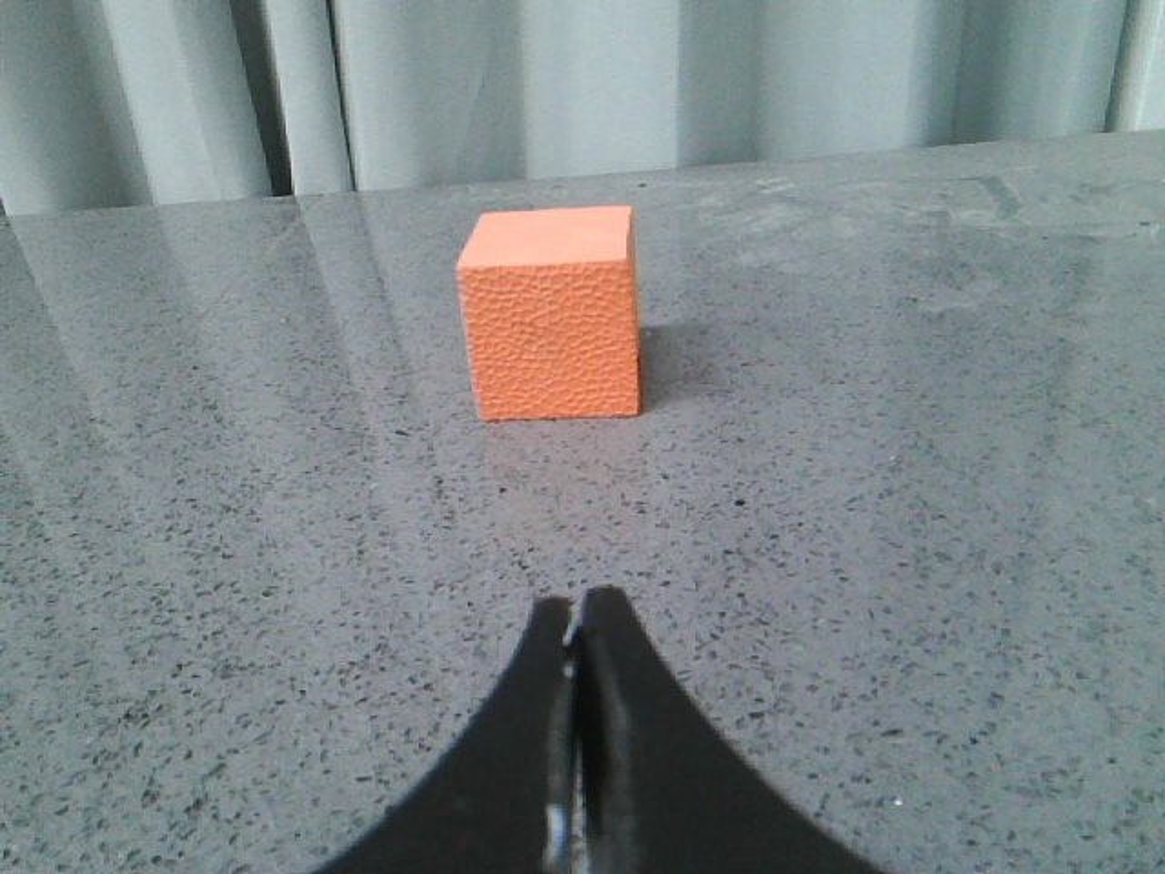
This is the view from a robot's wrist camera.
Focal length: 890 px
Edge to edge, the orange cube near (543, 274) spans 5.9 centimeters.
